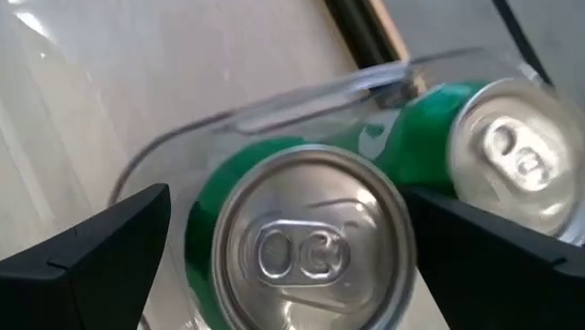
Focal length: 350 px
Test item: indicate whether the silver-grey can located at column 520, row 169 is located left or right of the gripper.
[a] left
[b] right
b
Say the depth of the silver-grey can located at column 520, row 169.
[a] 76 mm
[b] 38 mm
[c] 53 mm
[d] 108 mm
d
